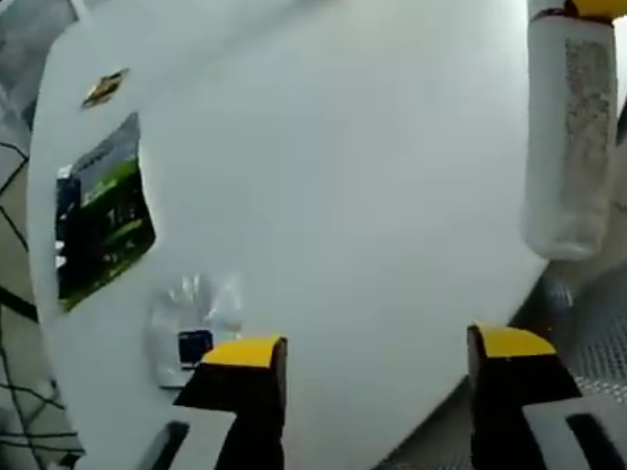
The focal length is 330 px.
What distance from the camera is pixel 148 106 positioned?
287 mm

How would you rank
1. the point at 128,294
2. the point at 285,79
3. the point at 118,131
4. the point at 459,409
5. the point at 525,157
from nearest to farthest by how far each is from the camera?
the point at 459,409, the point at 525,157, the point at 128,294, the point at 285,79, the point at 118,131

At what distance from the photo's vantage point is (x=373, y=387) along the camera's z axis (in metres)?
0.144

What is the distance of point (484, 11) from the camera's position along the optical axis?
255 mm

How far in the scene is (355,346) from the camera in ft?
0.506

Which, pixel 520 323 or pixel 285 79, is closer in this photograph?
pixel 520 323

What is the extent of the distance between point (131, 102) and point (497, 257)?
1.185 feet

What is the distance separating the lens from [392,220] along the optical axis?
0.584ft

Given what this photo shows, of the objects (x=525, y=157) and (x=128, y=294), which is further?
(x=128, y=294)

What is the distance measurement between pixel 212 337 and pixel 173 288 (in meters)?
0.041

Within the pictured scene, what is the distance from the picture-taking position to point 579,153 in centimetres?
7.2

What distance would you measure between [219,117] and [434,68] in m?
0.178

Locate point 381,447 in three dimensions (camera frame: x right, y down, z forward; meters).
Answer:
(0.025, 0.100, 0.130)

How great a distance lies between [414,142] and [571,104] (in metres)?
0.132

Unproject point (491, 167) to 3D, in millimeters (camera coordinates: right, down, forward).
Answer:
(106, -39, 177)

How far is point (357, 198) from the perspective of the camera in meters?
0.189

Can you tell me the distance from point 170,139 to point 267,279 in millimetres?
156

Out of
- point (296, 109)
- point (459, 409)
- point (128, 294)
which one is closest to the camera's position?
point (459, 409)

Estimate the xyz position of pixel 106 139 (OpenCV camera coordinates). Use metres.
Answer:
(-0.213, -0.082, 0.278)

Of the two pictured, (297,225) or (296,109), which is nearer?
(297,225)

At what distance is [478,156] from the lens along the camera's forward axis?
0.182m

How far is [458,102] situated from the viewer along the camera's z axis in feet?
0.672

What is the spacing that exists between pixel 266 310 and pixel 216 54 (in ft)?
0.886
